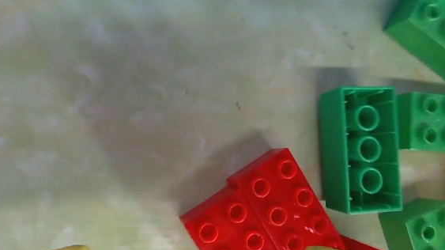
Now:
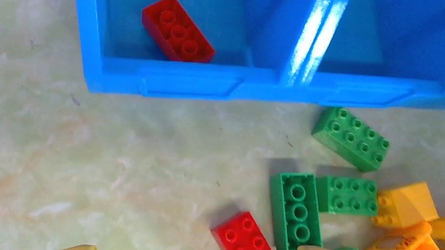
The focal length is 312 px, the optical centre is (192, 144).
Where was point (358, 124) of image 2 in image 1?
out of view
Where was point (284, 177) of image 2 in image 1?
[347, 94]
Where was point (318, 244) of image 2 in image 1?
[393, 198]
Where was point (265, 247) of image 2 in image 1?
[313, 203]
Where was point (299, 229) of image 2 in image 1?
[366, 174]
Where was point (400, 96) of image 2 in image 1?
out of view
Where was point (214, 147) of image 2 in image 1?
[232, 49]
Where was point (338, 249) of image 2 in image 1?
[415, 203]
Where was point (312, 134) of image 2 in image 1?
[384, 29]
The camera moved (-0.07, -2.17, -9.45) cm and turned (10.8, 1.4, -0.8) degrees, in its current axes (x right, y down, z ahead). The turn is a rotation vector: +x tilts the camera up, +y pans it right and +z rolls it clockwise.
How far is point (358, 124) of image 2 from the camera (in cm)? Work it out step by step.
Same point in image 1: out of view, so can't triangulate
Depth by eye ~ 28.2 cm
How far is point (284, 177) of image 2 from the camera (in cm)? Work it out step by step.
Same point in image 1: (347, 94)
Lens distortion: small
Without the rotation = (347, 94) rotated by (-10.8, -1.4, 0.8) degrees = (336, 156)
Shift in x = 336 - 284 = 52 px
Pixels from centre = 336 - 192 = 144 px
Depth = (focal length * move right - pixels from centre * move ahead) / shift = (312 * (-0.07) - 144 * (-9.45)) / 52 = (-21.84 - (-1360.8)) / 52 = 1338.96 / 52 = 25.7 cm
